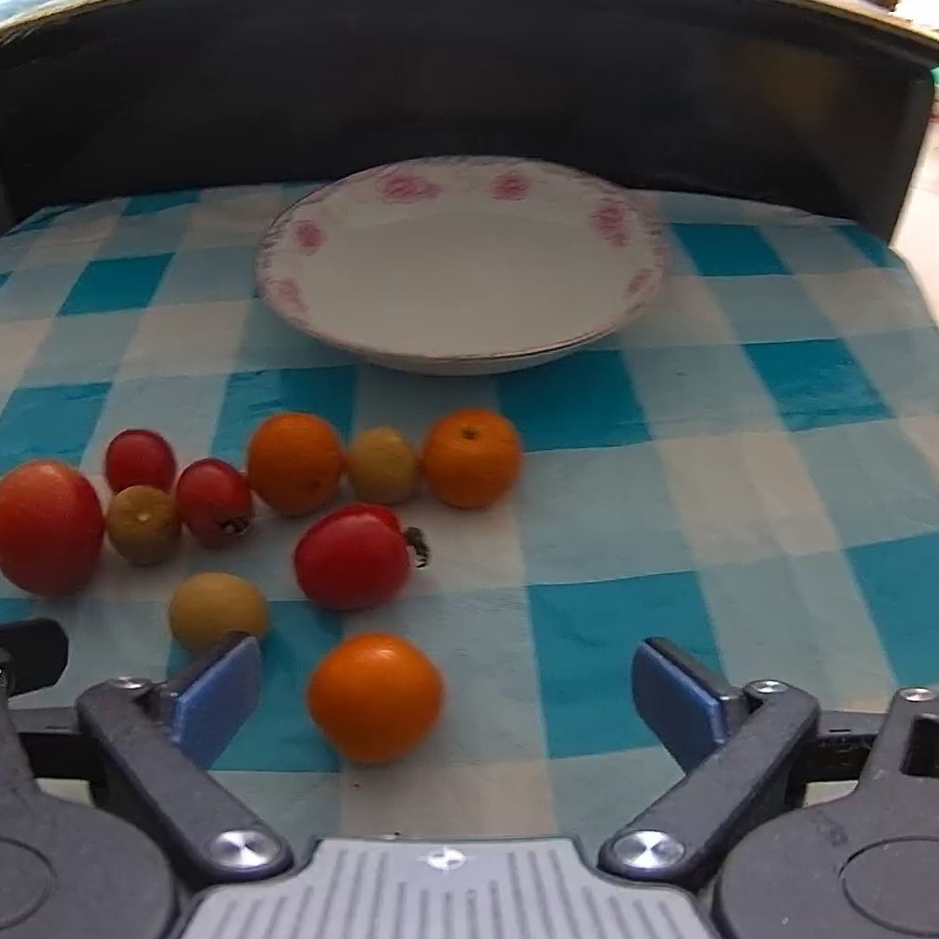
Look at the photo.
Input: How wide is the mandarin seen at column 296, row 462, so I know how far to open the claw? Reply in plain English.
Output: About 32 millimeters.
Input: depth from camera for the cloth seen at column 774, row 479
Reply in plain English.
Output: Around 229 millimeters.
Input: I need to know which of the white flowered plate and the mandarin seen at column 296, row 462 is farther from the camera. Reply in plain English.
Output: The white flowered plate is deeper.
